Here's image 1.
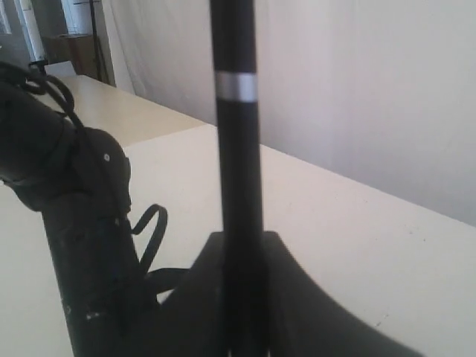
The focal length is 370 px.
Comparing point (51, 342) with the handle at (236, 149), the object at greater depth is point (51, 342).
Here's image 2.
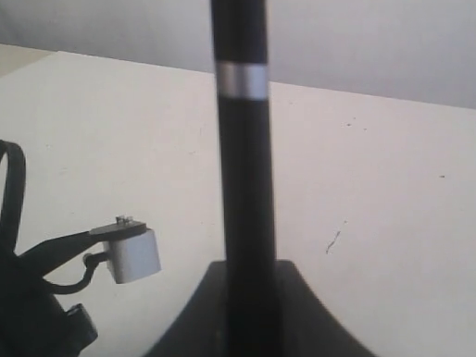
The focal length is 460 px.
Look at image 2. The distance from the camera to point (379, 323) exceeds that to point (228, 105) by 22.3 cm.
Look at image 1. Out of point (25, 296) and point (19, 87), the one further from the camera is point (25, 296).
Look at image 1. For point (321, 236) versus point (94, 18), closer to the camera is point (321, 236).
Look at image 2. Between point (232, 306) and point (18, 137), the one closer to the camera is point (232, 306).
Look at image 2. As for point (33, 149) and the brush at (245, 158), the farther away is point (33, 149).
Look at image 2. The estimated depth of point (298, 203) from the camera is 42.3 cm.
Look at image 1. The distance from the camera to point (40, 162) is 24.2 cm.
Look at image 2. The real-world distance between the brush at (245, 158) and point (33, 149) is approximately 56.9 cm.
